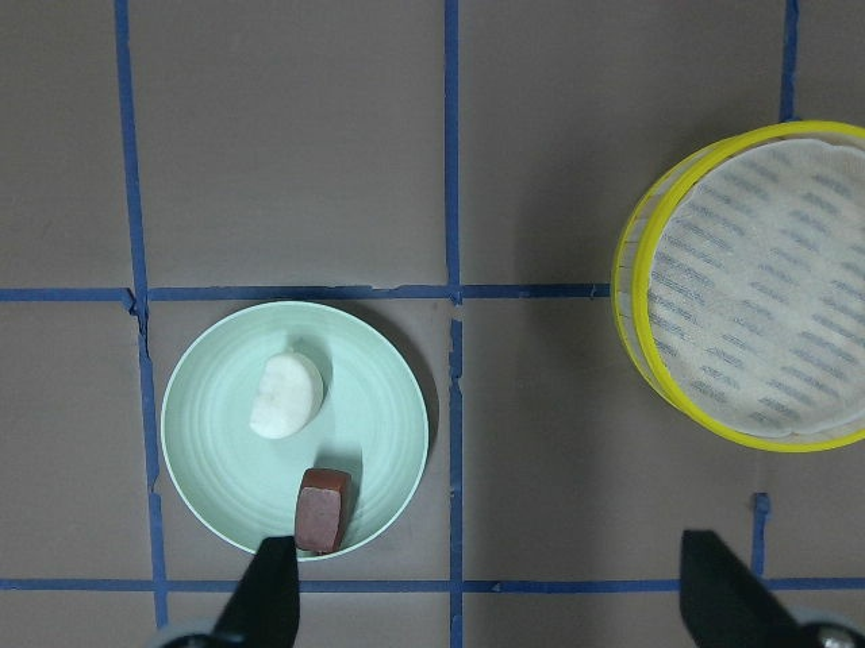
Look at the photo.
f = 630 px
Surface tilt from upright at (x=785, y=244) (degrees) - 87°
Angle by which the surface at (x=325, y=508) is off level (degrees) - 3°
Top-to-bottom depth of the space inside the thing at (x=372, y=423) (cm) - 2 cm
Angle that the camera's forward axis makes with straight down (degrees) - 7°
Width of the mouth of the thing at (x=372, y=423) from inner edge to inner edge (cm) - 19 cm
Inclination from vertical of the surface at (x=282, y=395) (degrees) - 79°
